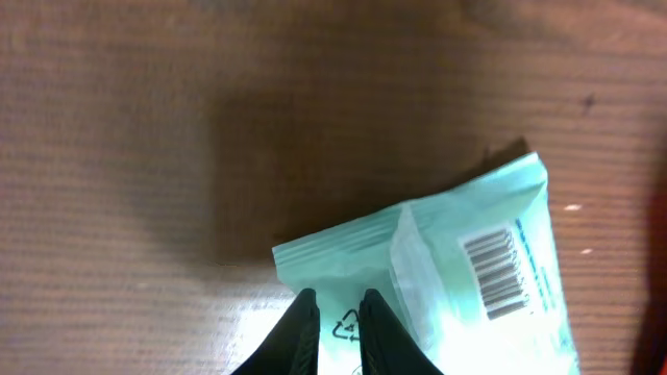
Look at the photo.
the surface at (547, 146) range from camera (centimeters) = 11.1
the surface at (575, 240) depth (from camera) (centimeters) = 11.8
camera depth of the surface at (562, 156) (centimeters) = 11.2
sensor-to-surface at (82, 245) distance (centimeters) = 10.2
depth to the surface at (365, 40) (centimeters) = 9.9
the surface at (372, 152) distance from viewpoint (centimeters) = 10.6
